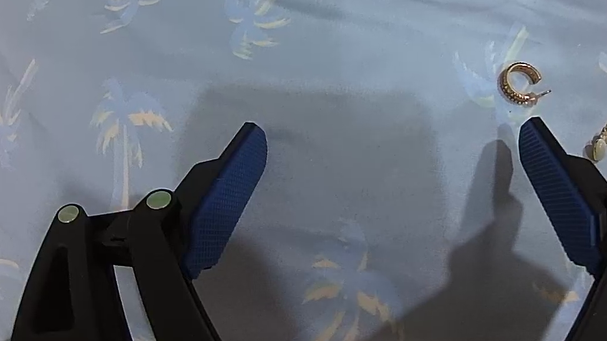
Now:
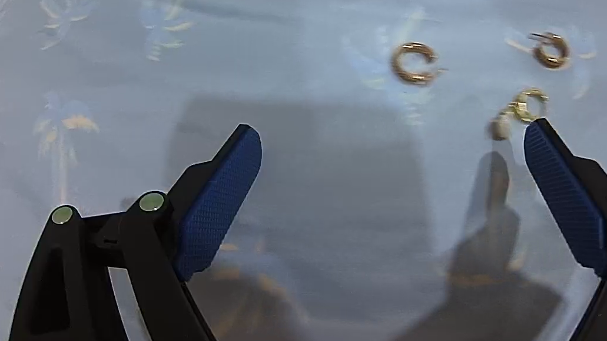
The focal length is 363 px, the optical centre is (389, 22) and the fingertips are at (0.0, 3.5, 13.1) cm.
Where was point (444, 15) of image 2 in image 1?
[544, 36]
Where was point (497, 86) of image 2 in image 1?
[592, 111]
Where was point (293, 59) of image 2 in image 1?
[402, 70]
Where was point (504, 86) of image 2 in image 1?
[599, 111]
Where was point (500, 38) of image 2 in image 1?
[594, 63]
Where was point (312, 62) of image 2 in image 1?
[422, 74]
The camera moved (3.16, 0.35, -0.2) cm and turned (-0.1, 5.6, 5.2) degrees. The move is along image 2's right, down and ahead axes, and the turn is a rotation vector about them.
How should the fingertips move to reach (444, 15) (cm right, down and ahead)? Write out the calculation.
Same point in image 1: (544, 36)
Lens distortion: too large to triangulate
Depth by eye ≈ 16.5 cm
Right of the camera = (x - centre x) · depth / focal length = (444 - 389) · 16.5 / 363 = 2.5 cm
Down from the camera = (y - centre y) · depth / focal length = (15 - 22) · 16.5 / 363 = -0.3 cm
From the fingertips = (right, down, depth) - fingertips = (2.5, -0.3, 16.5) - (0.0, 3.5, 13.1) = (2.5, -3.8, 3.4) cm
Between the fingers? no
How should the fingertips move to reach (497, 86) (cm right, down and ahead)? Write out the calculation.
Same point in image 1: (592, 111)
Lens distortion: too large to triangulate
Depth by eye ≈ 14.4 cm
Right of the camera = (x - centre x) · depth / focal length = (497 - 389) · 14.4 / 363 = 4.3 cm
Down from the camera = (y - centre y) · depth / focal length = (86 - 22) · 14.4 / 363 = 2.5 cm
From the fingertips = (right, down, depth) - fingertips = (4.3, 2.5, 14.4) - (0.0, 3.5, 13.1) = (4.3, -1.0, 1.3) cm
Between the fingers? maybe
